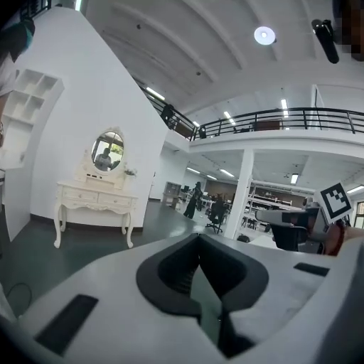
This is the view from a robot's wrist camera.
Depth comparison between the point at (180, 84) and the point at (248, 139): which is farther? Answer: point at (180, 84)
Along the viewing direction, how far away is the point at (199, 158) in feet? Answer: 16.2
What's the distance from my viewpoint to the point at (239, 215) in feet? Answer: 7.3
